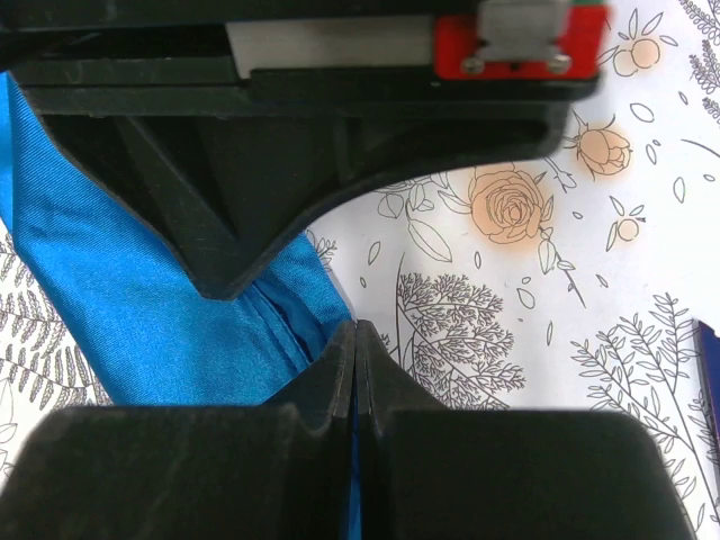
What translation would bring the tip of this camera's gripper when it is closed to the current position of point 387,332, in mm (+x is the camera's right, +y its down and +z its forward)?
(11, 2, 10)

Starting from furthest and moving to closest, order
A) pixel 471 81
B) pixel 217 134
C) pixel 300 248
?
1. pixel 300 248
2. pixel 217 134
3. pixel 471 81

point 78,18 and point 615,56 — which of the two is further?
point 615,56

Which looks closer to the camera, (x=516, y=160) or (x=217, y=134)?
(x=516, y=160)

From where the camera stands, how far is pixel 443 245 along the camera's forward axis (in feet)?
0.522

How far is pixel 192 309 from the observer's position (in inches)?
6.15

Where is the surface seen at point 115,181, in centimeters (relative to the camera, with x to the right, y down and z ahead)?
(-5.8, -2.2, 10.3)

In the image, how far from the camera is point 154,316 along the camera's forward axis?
0.512ft

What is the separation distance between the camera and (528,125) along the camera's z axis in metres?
0.066

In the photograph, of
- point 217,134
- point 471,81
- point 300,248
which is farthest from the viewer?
point 300,248

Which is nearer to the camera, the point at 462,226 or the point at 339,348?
the point at 339,348

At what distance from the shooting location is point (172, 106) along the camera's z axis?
2.97 inches

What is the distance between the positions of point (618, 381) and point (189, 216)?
15.4 centimetres

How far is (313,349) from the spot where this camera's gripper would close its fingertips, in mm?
19

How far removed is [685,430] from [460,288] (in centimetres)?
9.5

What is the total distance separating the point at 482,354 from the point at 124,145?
5.04 inches

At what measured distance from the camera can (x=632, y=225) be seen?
15.7cm

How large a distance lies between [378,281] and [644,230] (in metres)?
0.097

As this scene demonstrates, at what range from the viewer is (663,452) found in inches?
6.17

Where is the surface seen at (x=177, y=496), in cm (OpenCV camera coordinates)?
(-1.3, 1.5, 3.0)

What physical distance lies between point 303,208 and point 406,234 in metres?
0.065

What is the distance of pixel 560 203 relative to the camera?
15.8 centimetres

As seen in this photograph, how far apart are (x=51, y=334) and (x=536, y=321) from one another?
17.8 centimetres

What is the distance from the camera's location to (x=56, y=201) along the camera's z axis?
14.9 cm

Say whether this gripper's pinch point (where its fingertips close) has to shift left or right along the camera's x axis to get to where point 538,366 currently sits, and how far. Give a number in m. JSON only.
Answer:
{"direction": "right", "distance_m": 0.065}

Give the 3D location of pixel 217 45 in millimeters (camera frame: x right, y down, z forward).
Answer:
(-22, -35, 67)

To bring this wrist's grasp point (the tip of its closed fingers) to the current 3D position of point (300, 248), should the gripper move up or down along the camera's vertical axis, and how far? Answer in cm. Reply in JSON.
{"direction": "up", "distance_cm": 2.9}
